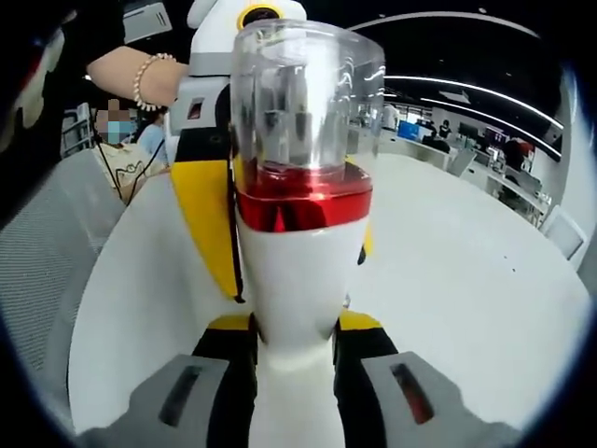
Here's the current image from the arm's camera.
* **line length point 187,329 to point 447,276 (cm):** 28.3
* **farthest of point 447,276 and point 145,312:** point 447,276
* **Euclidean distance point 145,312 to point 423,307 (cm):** 27.1
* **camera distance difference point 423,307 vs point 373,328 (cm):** 7.0
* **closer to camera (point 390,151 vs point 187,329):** point 187,329
